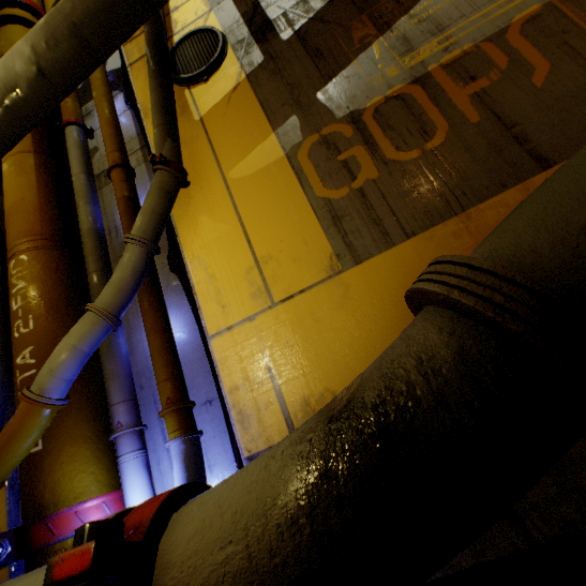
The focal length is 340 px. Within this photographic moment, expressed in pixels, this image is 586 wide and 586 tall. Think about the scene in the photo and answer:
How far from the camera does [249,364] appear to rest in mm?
2841

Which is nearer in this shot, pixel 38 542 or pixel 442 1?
pixel 38 542

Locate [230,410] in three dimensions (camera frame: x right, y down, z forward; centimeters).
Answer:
(-51, 97, 277)

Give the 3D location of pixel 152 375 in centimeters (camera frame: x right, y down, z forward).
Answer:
(-149, 89, 363)

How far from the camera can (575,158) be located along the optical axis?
1.49 metres

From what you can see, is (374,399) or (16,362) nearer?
(374,399)

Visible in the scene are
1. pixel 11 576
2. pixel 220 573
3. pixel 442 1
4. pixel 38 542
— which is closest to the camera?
pixel 220 573

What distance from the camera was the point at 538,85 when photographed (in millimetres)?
2802

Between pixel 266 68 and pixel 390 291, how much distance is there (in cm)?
292

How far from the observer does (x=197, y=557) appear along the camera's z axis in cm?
131

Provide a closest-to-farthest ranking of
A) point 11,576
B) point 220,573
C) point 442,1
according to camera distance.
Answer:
1. point 220,573
2. point 11,576
3. point 442,1

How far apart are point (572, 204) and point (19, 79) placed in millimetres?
4248

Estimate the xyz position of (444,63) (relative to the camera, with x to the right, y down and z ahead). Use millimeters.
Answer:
(1361, -2055, 3140)

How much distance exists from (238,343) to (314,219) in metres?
1.28

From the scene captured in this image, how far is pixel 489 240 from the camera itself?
1.50 metres

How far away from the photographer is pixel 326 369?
2633 mm

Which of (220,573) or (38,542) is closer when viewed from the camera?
(220,573)

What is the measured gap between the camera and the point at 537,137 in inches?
105

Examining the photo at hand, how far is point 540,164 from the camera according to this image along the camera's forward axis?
260 cm

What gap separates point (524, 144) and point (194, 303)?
3.26m

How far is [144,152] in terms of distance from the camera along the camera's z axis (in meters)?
4.74

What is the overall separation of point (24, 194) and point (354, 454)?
4801mm

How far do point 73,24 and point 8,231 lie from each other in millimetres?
2325
